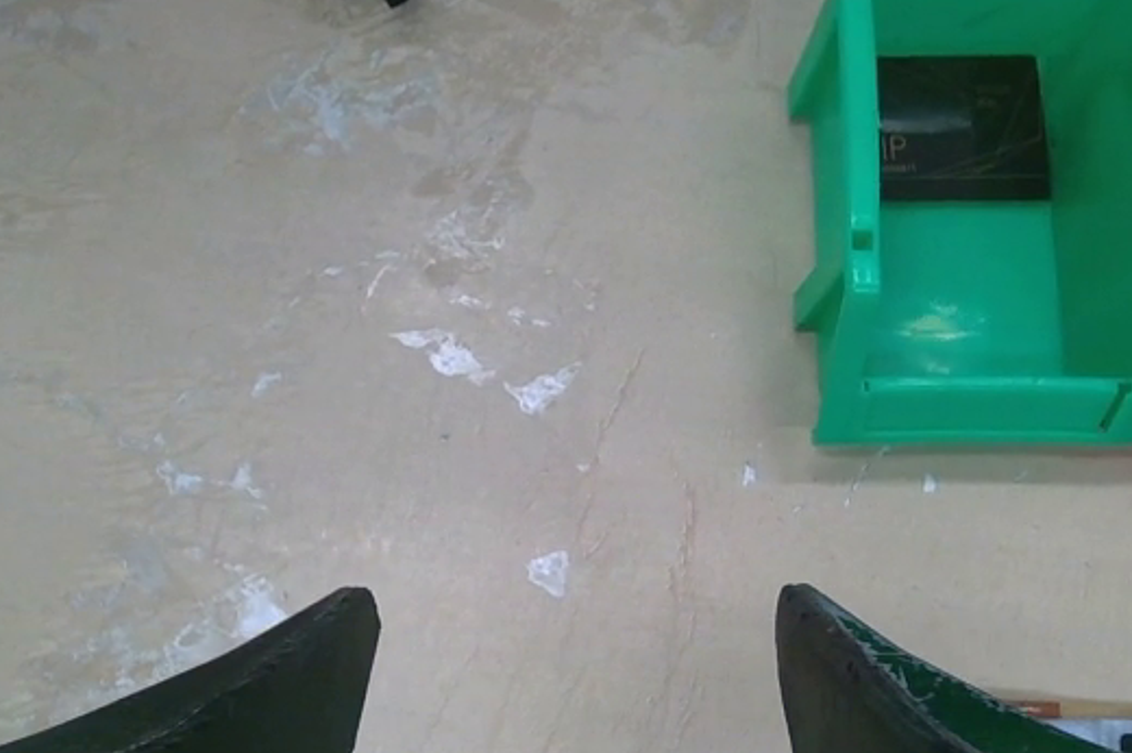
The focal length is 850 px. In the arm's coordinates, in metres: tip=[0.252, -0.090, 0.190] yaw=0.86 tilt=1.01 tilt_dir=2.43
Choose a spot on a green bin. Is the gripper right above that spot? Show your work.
Green bin: pixel (993, 323)
Spot straight below the gripper: (586, 609)
Offset right in the image ≈ 0.163 m
Offset up in the image ≈ 0.114 m
Image right, in the arm's axes = (cos(yaw), sin(yaw)) = (cos(0.86), sin(0.86)) = (0.652, 0.758)
Image up, in the arm's axes = (-sin(yaw), cos(yaw)) = (-0.758, 0.652)
Move = offset right × image right + offset up × image up = 0.163 × (0.652, 0.758) + 0.114 × (-0.758, 0.652) = (0.020, 0.198) m
Target = tip + move = (0.252, -0.090) + (0.020, 0.198) = (0.272, 0.108) m
Distance to move = √(0.020² + 0.198²) = 0.199 m
Lined up (within 0.02 m)? 0.199 ≥ 0.02, so no
